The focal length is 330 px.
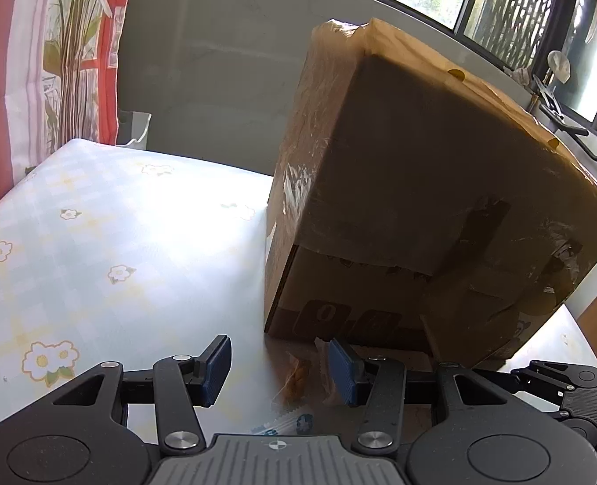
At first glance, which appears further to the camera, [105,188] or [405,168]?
[105,188]

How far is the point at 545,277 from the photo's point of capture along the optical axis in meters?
0.227

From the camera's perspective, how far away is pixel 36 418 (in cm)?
5.0

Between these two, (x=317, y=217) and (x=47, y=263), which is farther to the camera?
(x=47, y=263)

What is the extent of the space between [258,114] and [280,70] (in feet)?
0.751

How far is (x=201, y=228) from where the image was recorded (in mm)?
342

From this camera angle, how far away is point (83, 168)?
0.375 meters

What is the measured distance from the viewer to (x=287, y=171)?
267 millimetres

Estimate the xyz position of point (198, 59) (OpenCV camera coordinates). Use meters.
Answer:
(-0.407, -0.782, 1.189)

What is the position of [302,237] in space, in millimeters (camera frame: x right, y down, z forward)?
(2, -3, 198)

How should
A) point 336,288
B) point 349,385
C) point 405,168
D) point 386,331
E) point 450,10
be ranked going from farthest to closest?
point 450,10 → point 386,331 → point 336,288 → point 405,168 → point 349,385

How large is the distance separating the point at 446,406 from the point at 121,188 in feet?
1.316

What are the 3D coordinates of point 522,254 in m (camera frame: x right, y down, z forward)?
(0.173, 0.006, 0.209)

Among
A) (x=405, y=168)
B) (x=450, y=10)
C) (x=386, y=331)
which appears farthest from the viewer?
(x=450, y=10)

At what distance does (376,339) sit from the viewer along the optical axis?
260mm

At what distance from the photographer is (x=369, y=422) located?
0.065 m

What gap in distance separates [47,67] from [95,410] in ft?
1.768

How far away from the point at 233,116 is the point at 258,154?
0.231 m

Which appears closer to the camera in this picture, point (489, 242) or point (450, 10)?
point (489, 242)

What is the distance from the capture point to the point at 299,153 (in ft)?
0.756

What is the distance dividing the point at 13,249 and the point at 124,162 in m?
0.218

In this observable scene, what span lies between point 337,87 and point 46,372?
0.259 metres

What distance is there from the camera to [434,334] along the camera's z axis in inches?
8.19
